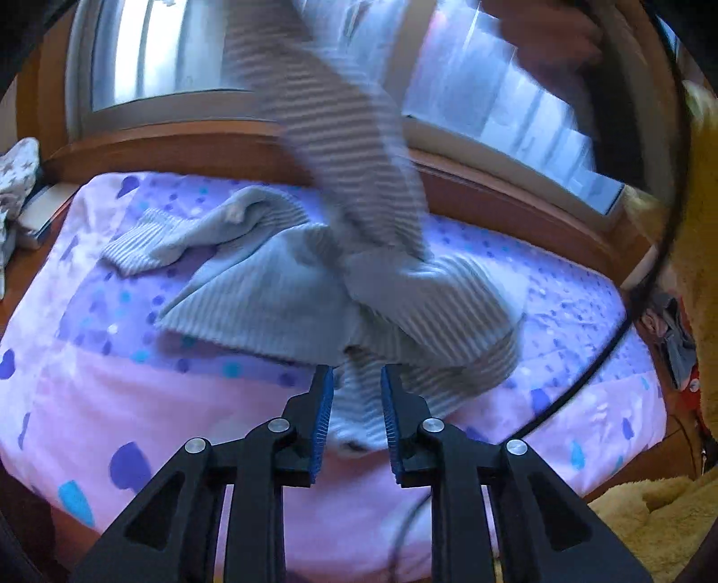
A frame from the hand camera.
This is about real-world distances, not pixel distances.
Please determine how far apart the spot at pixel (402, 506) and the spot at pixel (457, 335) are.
approximately 5.1 in
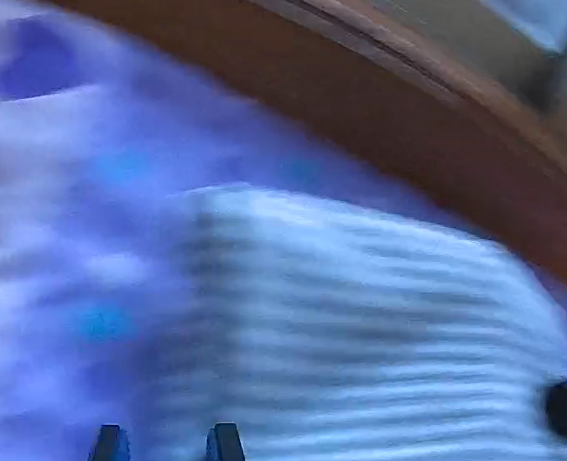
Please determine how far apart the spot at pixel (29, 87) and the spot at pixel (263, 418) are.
approximately 5.3 in
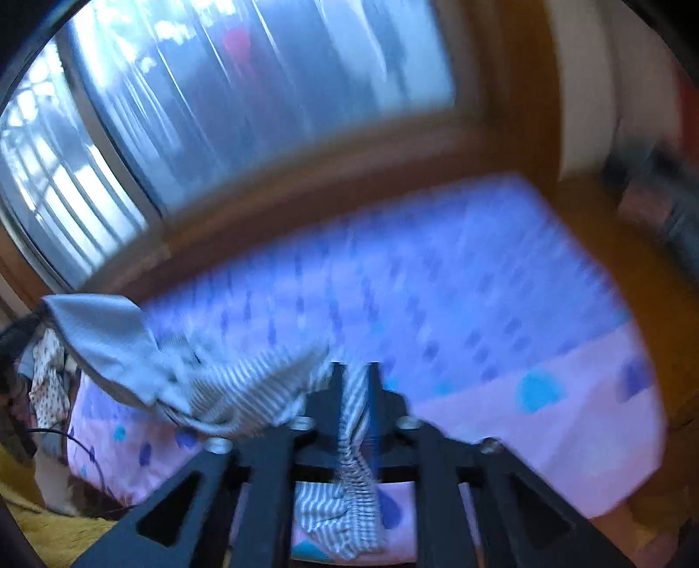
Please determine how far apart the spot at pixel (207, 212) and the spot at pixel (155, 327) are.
approximately 9.9 in
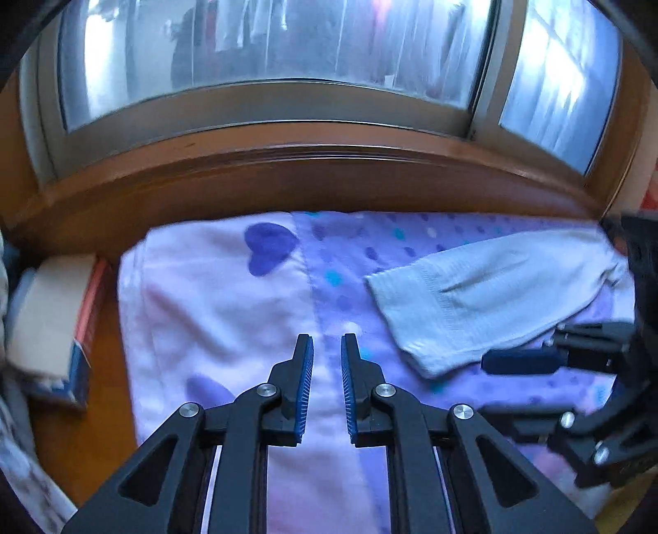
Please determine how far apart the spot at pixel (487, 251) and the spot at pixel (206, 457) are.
approximately 11.6 in
